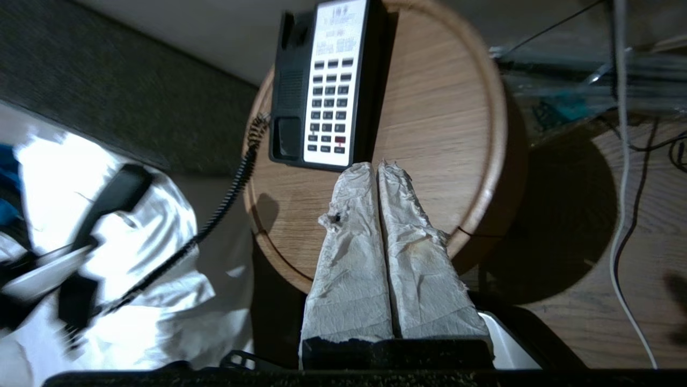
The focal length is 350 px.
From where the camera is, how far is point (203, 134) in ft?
2.59

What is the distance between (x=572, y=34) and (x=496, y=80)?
46.4cm

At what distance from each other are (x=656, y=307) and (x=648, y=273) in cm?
6.7

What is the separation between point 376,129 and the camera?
0.42 metres

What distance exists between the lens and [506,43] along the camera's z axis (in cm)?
69.6

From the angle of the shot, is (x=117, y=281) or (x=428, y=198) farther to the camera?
(x=117, y=281)

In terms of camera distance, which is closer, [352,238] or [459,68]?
[352,238]

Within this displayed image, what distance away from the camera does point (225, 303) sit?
840 millimetres

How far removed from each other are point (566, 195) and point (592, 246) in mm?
126

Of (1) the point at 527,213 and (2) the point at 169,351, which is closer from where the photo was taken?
(2) the point at 169,351

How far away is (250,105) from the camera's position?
894 mm

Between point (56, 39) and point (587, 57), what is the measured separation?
39.12 inches

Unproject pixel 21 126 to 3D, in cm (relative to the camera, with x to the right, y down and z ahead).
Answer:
(-71.0, -15.4, 74.6)

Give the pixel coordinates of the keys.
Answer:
(329,103)

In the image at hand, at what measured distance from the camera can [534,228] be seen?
84.8cm

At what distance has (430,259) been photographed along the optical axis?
82 millimetres

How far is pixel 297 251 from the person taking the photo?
48.4cm

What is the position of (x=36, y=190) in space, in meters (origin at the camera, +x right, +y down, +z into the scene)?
(-0.702, -0.014, 0.771)
